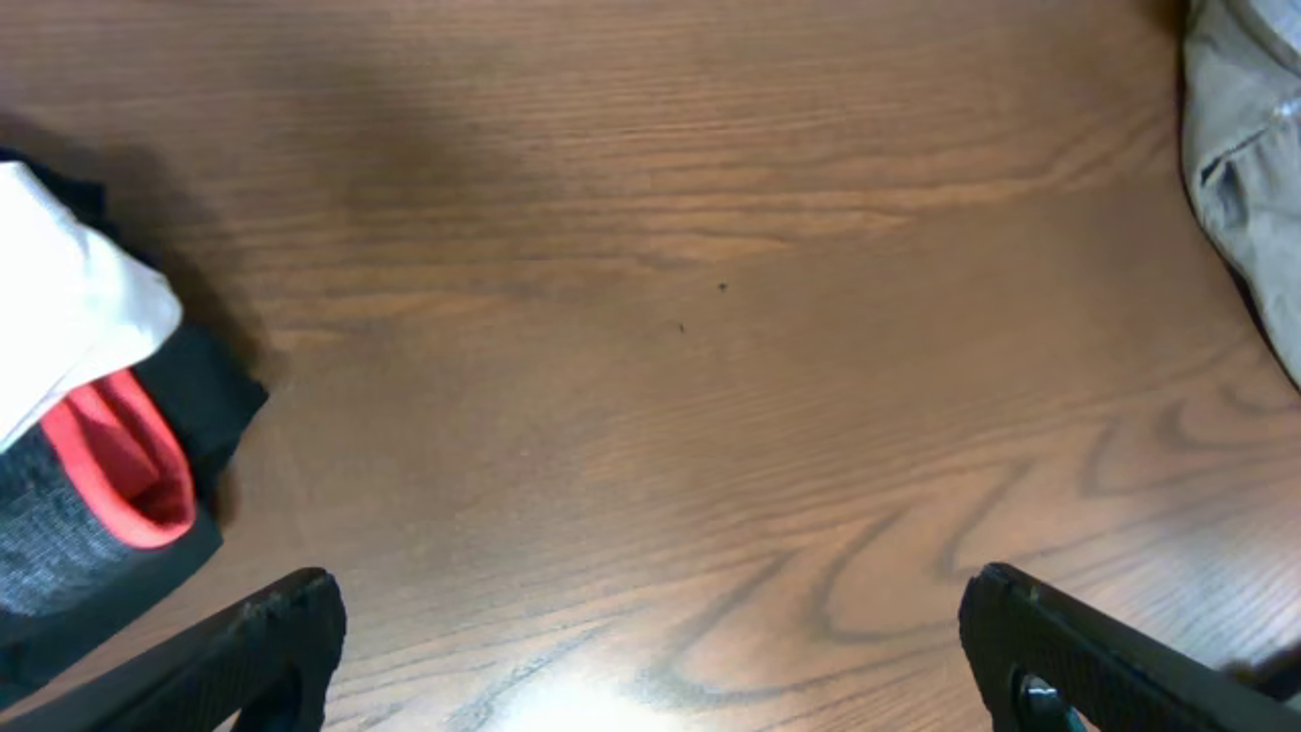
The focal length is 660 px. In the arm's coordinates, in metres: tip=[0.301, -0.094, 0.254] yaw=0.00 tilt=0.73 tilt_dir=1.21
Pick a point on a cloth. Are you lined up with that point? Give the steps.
Cloth: pixel (88, 303)
Going straight down, the gripper lands at: (497, 537)
Error right in the picture ≈ -0.144 m
Error up in the picture ≈ 0.078 m
Picture right, in the arm's axes = (cos(yaw), sin(yaw)) = (cos(0.00), sin(0.00)) = (1.000, 0.000)
Picture up, in the arm's axes = (-sin(yaw), cos(yaw)) = (0.000, 1.000)
Move = error right × picture right + error up × picture up = -0.144 × (1.000, 0.000) + 0.078 × (0.000, 1.000) = (-0.144, 0.078) m
Target = tip + move = (0.301, -0.094) + (-0.144, 0.078) = (0.157, -0.016) m
Length of the move = √((-0.144)² + 0.078²) = 0.164 m
Lined up (within 0.02 m)? 0.164 ≥ 0.02, so no
